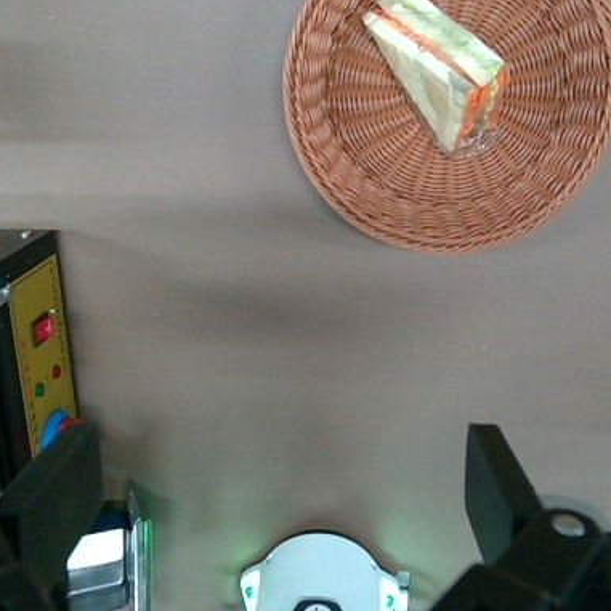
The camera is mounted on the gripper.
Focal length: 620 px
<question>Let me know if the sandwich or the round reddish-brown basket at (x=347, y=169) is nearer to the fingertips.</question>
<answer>The sandwich</answer>
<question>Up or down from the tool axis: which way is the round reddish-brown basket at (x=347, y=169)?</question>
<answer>Up</answer>
